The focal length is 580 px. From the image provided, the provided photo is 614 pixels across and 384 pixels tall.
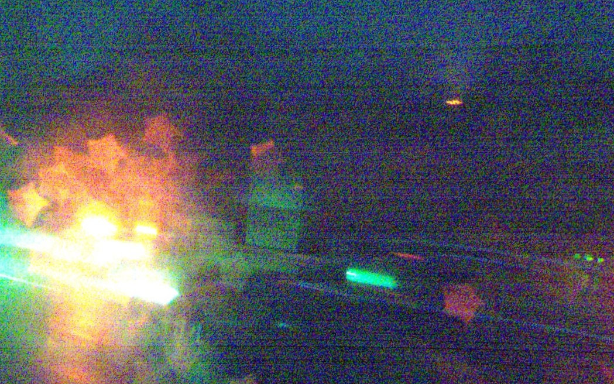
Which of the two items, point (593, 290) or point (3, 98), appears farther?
point (3, 98)

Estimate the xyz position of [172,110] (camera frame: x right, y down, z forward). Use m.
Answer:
(-5.42, -3.17, 22.82)

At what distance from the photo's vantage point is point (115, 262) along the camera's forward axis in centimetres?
998

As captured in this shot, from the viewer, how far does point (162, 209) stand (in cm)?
2584

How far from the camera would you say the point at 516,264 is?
4178 mm

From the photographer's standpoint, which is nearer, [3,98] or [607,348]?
[607,348]

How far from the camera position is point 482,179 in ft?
59.0

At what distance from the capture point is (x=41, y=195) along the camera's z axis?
25.2 metres

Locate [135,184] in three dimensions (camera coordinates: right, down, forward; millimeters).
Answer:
(-8393, -350, 27414)

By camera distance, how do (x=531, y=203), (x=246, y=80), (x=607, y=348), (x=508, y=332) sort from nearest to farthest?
(x=607, y=348)
(x=508, y=332)
(x=531, y=203)
(x=246, y=80)

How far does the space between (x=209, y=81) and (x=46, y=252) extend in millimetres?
13708

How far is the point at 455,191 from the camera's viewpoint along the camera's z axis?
23.5 meters

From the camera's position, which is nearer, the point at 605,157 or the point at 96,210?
the point at 96,210

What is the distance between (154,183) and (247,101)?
23.8ft

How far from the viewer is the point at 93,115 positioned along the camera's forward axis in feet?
93.7

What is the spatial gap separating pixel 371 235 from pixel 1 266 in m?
12.7

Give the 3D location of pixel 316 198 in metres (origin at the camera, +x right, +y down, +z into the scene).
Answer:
(0.27, 0.20, 20.35)

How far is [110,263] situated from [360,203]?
11.1 m

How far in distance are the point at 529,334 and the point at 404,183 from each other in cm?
1630

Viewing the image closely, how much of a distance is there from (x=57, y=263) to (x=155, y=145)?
1613 cm

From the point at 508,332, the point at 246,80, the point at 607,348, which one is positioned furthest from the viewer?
the point at 246,80

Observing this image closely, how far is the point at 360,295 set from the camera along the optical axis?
4.36 meters

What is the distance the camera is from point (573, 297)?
426 centimetres
